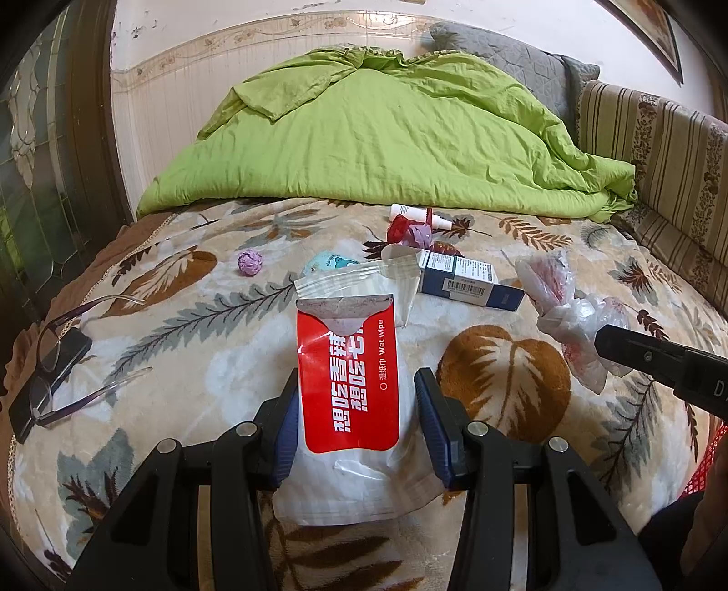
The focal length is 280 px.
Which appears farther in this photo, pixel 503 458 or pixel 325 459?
pixel 325 459

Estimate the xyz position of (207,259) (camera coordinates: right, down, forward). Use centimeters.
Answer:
(-19.9, -5.7, 31.8)

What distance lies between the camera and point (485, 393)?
178 mm

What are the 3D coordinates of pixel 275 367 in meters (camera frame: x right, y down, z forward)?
(-0.064, 0.047, 0.193)

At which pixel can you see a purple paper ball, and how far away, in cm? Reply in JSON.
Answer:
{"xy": [250, 262], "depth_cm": 28.5}

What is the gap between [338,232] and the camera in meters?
0.33

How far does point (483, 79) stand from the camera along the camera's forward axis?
54.2 centimetres

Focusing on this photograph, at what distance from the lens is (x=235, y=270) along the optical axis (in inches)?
12.11

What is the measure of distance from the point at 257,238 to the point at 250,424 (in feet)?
1.12

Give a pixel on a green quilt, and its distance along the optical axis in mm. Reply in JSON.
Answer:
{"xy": [387, 137], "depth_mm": 495}

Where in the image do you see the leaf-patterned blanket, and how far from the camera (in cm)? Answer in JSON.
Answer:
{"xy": [191, 346], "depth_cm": 20.7}

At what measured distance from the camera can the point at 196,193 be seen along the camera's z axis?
452 millimetres

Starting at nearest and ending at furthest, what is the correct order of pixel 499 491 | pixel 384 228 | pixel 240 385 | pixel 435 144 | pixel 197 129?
1. pixel 499 491
2. pixel 240 385
3. pixel 384 228
4. pixel 435 144
5. pixel 197 129

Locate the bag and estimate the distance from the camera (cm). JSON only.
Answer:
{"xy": [569, 314], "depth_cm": 12.3}

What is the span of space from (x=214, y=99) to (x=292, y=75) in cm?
39.1

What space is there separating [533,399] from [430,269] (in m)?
0.15

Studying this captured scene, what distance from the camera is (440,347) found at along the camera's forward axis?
21.7 cm

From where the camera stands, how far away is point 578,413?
0.15m

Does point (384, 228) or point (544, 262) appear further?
point (384, 228)

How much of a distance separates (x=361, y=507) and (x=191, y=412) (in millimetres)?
138

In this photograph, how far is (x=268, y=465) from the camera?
0.07 metres
